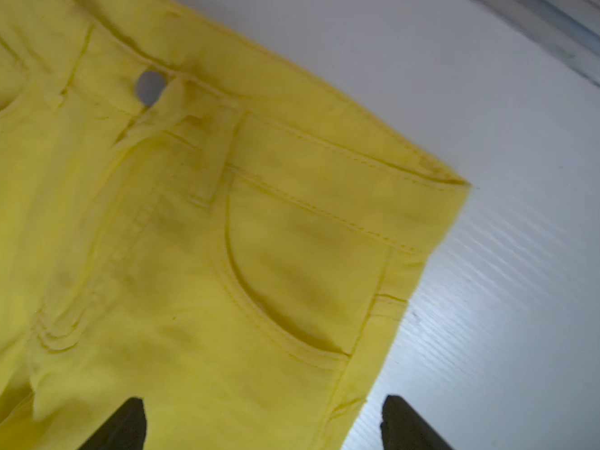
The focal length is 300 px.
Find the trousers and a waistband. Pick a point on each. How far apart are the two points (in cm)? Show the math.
Trousers: pixel (86, 250), depth ≈ 16.0 cm
Waistband: pixel (95, 29), depth ≈ 15.7 cm
Difference across the image ≈ 10.7 cm
Depth difference = 16.0 - 15.7 = 0.3 cm
Straight-line distance = √(difference across the image² + depth difference²) = √(10.7² + 0.3²) = 10.7 cm
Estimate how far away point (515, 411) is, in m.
0.152
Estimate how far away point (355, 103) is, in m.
0.154
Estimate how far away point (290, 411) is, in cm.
16.7
